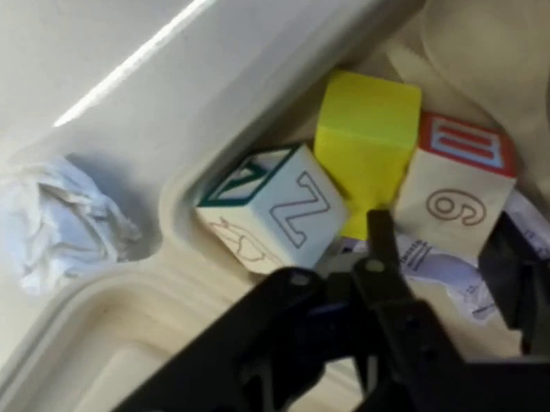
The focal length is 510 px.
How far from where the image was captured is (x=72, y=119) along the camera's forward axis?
0.591 ft

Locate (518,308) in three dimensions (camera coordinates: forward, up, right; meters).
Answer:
(0.129, -0.027, 0.065)

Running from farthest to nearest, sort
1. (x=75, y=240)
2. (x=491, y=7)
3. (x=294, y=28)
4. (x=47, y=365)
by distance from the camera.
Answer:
(x=47, y=365) → (x=75, y=240) → (x=294, y=28) → (x=491, y=7)

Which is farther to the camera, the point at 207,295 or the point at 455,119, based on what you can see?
the point at 207,295

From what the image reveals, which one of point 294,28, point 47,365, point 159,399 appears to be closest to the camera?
point 159,399

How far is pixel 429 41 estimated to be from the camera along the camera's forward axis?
144 mm

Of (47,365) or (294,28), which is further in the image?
(47,365)

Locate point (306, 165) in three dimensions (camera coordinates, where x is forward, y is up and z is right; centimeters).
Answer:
(15.0, 1.2, 1.0)

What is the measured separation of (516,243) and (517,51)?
0.182 ft

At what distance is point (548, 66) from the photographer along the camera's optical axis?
5.50 inches

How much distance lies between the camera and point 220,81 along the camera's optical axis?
0.169 metres

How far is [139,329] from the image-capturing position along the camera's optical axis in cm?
23.0

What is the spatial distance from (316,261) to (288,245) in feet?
0.037

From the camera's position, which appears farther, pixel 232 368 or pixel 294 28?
pixel 294 28

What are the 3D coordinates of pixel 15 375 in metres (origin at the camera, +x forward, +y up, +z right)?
(0.264, -0.081, -0.122)

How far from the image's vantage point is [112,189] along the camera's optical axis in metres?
0.196

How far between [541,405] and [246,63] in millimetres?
126

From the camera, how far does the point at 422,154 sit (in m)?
0.139

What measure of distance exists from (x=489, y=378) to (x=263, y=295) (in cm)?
5.0

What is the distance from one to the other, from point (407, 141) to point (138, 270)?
113 mm

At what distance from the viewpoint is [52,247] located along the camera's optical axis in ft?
0.635

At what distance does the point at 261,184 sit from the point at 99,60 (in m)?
0.067

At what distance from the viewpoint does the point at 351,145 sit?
14.5 centimetres
